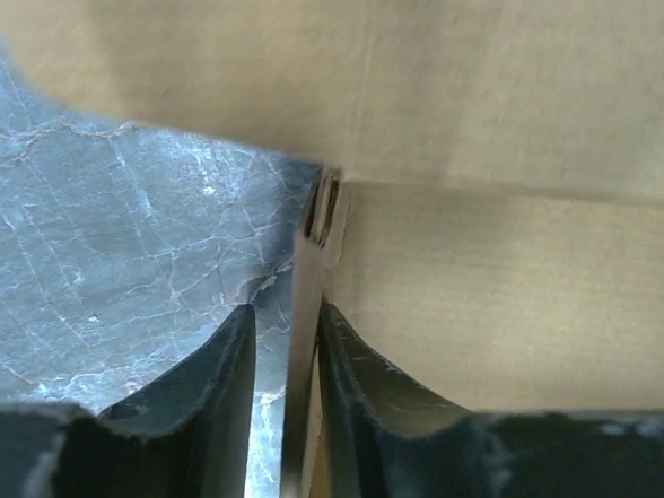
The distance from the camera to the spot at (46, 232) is 6 inches.
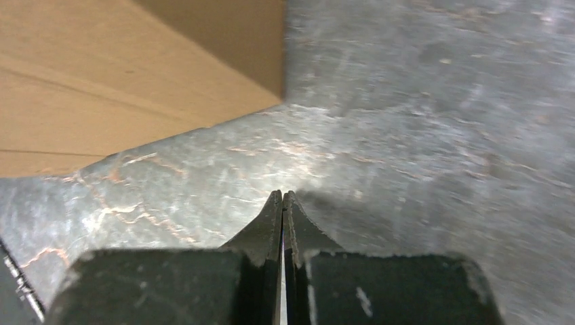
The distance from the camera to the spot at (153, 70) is 4 inches.
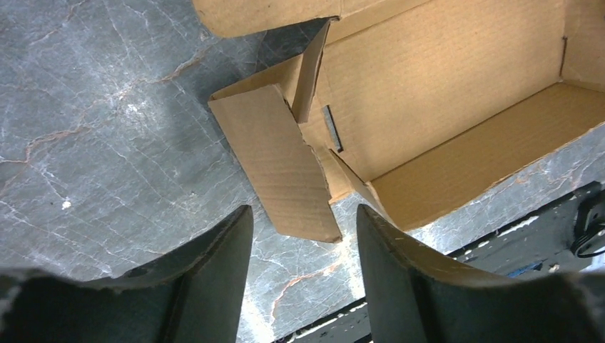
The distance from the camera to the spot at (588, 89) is 8 inches.
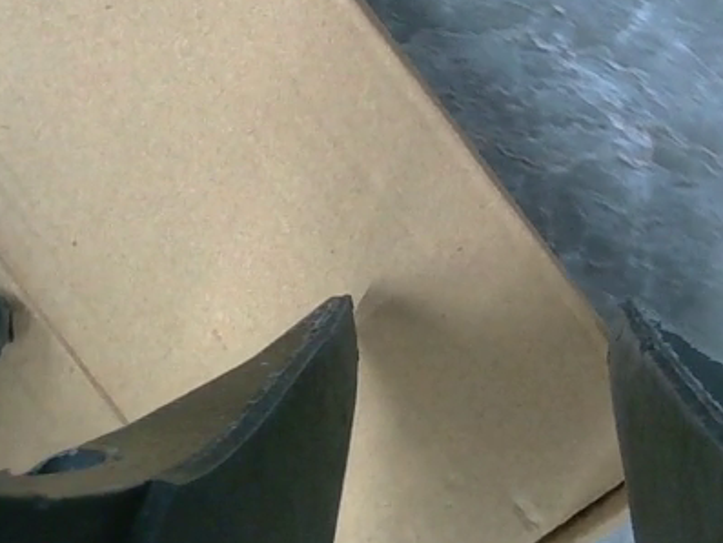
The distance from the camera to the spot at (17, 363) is 7 inches.
